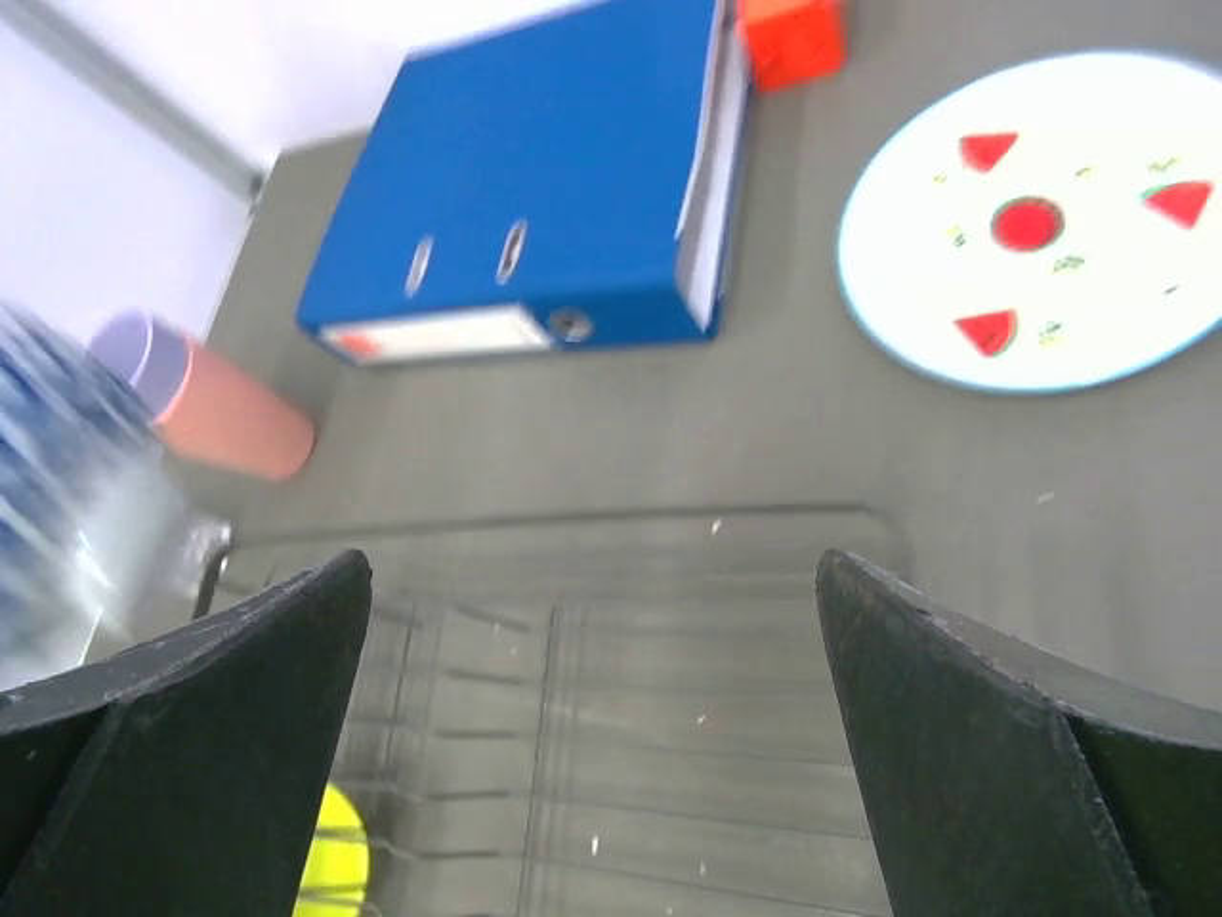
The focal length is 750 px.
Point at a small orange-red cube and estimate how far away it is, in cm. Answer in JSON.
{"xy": [791, 37], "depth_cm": 49.0}
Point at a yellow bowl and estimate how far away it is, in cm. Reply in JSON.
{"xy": [337, 864], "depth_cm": 42.4}
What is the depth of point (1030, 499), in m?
0.363
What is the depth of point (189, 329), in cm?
83.0
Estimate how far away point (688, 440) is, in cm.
46.4
